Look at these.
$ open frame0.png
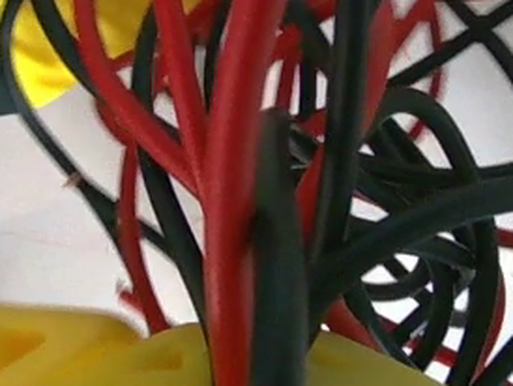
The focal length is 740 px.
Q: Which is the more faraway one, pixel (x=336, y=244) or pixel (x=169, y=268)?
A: Pixel (x=169, y=268).
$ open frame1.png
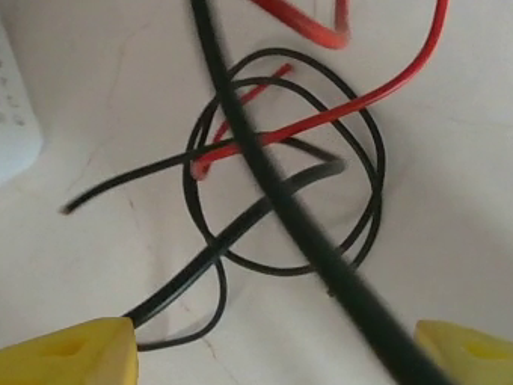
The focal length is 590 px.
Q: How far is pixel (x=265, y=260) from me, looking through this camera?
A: About 26.3 cm.
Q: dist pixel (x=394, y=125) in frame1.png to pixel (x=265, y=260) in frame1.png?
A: About 8.2 cm.
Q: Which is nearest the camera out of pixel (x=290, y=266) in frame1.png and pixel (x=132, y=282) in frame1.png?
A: Pixel (x=290, y=266) in frame1.png.
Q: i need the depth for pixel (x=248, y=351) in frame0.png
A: About 7.0 cm.
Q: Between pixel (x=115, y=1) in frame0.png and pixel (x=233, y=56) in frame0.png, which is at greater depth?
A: Pixel (x=115, y=1) in frame0.png.
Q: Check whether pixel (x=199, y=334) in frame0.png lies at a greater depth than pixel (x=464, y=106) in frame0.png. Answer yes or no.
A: No.
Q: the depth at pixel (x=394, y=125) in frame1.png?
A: About 22.7 cm.
